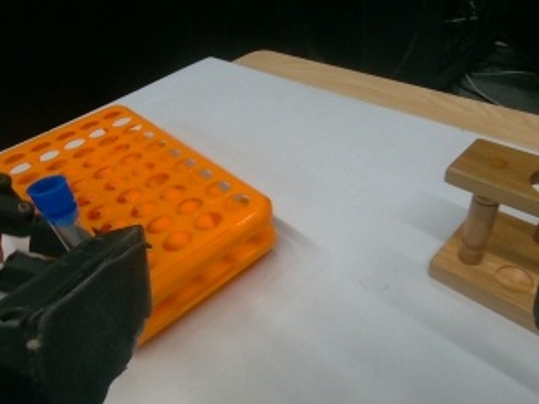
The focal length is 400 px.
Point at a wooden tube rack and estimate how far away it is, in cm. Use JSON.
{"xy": [488, 260], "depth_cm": 23.9}
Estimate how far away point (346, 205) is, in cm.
31.5
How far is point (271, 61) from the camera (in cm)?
60.9
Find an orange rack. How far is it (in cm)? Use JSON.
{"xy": [143, 181], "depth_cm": 28.5}
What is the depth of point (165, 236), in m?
0.24
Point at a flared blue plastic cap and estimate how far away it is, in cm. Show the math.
Location: (50, 192)
Edge pixels: (43, 180), (65, 224)
Span in the image = √((65 - 43)² + (224 - 180)²) = 49 px
Real span ≈ 2.1 cm
Depth = focal length × real span / span in the image = 400 × 2.1 / 49 = 17.1 cm
